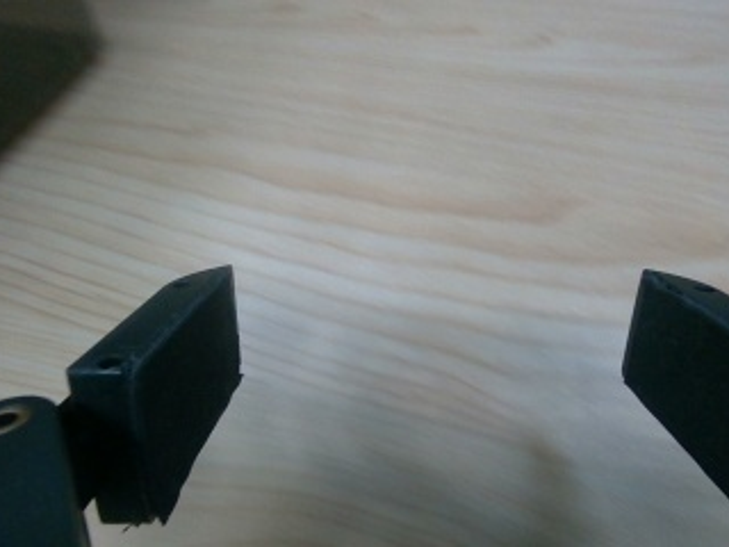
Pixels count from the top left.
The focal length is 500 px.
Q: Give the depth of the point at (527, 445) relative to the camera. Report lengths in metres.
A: 0.115m
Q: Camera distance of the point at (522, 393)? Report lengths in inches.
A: 4.8in
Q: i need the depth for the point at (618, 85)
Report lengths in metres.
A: 0.191m
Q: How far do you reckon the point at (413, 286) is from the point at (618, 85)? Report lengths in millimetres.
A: 126mm
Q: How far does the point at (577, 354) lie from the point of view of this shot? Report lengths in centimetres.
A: 12.7cm
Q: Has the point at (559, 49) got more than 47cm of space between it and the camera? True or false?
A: false
